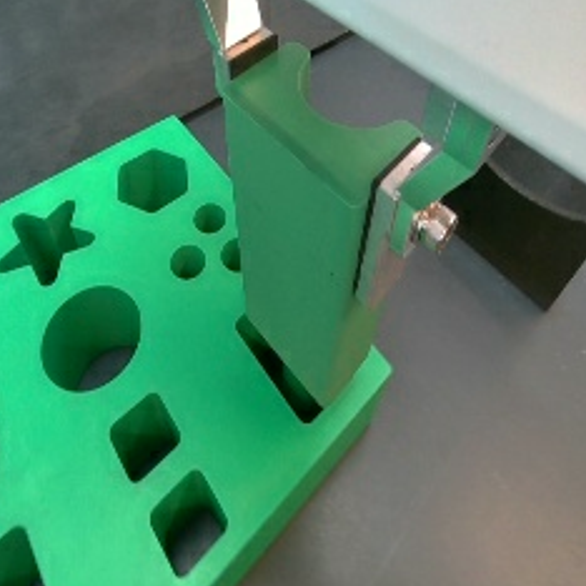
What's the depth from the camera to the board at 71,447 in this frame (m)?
I'd estimate 0.185 meters.
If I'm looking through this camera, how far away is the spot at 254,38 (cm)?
About 13.5 centimeters.
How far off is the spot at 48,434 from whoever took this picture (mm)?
That's 186 millimeters.
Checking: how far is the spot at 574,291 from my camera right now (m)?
Estimated at 0.328 meters.
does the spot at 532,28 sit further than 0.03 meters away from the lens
Yes
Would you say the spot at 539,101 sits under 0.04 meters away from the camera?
No
